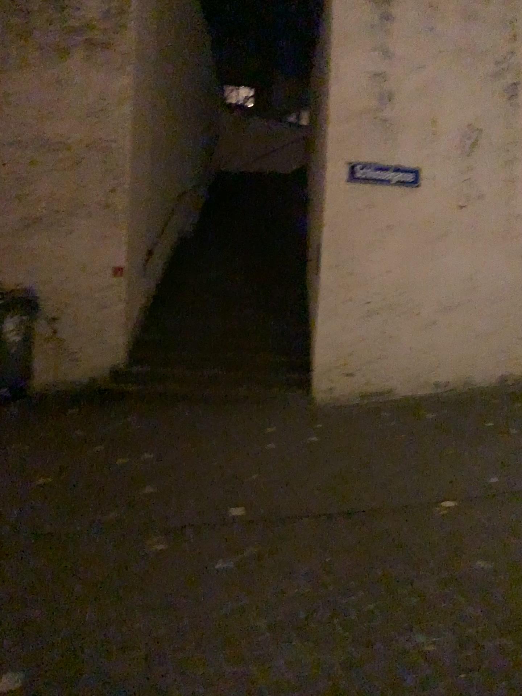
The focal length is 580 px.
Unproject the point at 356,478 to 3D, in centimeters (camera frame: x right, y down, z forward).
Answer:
(74, 106, 442)

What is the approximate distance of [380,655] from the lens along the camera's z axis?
7.50 feet

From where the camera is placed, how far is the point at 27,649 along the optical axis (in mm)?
2295

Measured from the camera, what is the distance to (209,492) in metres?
4.12

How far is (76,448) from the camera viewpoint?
4984mm

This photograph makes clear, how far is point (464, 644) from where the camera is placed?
93.7 inches

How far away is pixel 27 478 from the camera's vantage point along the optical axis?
14.2ft

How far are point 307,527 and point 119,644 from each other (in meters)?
1.47

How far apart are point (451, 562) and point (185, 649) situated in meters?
1.52

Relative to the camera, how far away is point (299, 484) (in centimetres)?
429

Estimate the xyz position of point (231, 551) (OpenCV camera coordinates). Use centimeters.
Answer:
(-16, 117, 320)

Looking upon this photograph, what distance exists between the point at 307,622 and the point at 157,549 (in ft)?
3.46

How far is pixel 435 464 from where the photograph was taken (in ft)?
15.4

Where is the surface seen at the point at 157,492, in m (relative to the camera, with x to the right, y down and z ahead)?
(-0.73, 1.08, 4.10)

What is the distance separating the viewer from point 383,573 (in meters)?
2.95
